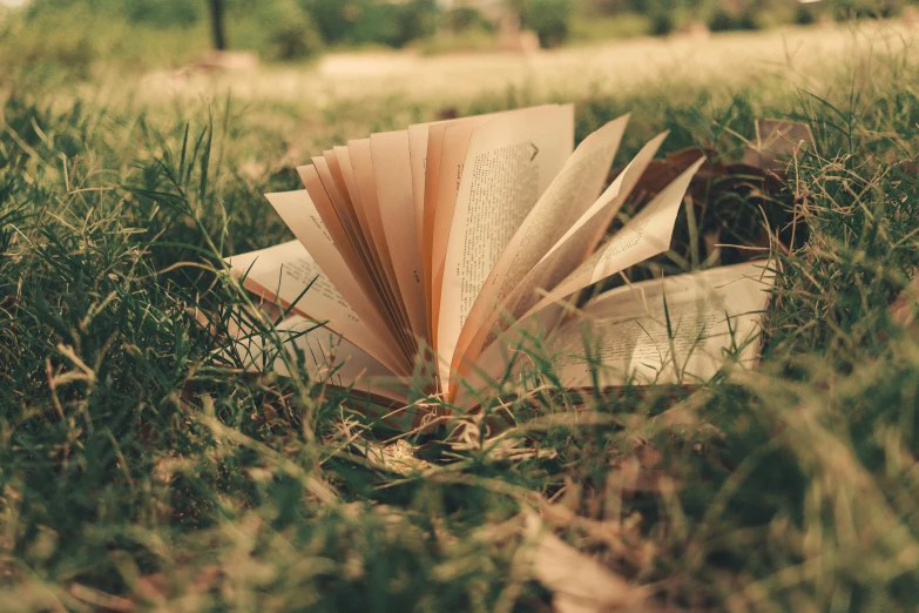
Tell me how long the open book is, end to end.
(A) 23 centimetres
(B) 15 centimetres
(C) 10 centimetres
(A)
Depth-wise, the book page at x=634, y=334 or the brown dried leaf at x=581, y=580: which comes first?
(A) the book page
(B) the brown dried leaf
(B)
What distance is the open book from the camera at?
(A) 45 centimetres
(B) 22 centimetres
(A)
